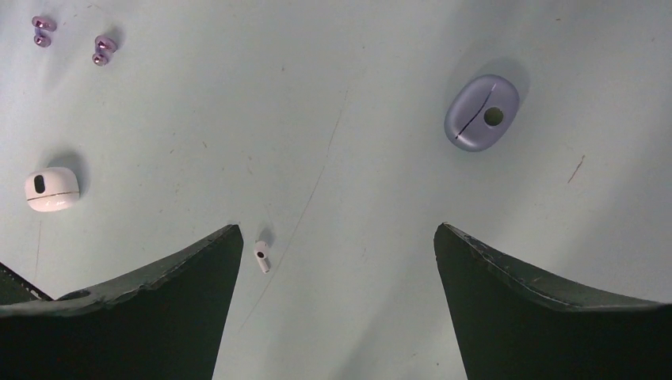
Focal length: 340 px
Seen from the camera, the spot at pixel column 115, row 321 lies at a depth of 6.5 cm.
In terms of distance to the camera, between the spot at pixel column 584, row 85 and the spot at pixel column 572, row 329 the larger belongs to the spot at pixel column 584, row 85.
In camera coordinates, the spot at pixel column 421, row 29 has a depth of 29.7 cm.
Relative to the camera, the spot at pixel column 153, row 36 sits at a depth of 34.1 cm.
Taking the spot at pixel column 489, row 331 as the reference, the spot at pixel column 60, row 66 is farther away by 26.6 cm.
